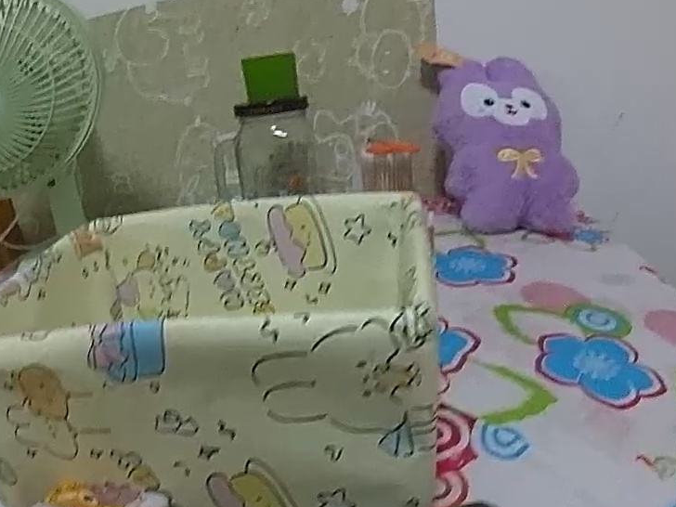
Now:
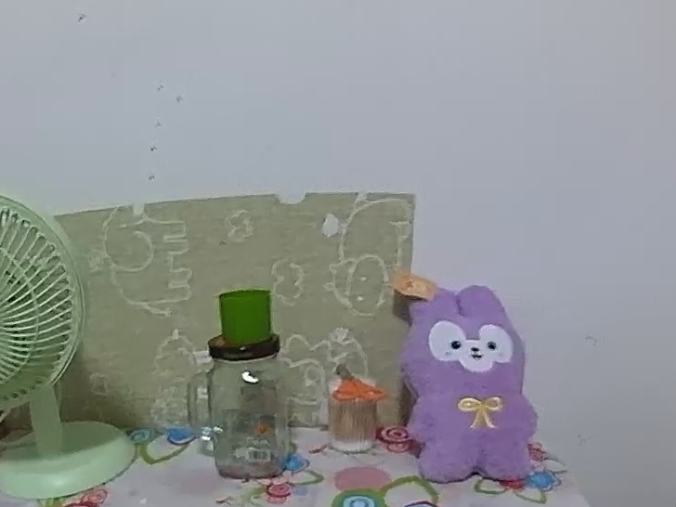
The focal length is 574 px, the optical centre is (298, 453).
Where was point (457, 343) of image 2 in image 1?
[490, 100]
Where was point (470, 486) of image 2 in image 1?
[516, 237]
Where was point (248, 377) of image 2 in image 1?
[276, 130]
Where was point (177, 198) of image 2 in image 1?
out of view
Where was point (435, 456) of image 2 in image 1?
[477, 206]
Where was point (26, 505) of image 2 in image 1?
hidden
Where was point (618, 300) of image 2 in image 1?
[649, 81]
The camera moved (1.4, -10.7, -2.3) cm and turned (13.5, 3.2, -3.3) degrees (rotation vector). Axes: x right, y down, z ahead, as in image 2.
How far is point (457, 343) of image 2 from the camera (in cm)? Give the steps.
In image 1: (490, 100)
Lens distortion: too large to triangulate
Estimated depth ≈ 57.3 cm
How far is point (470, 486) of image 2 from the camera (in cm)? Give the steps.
In image 1: (516, 237)
Lens distortion: too large to triangulate
Estimated depth ≈ 56.0 cm
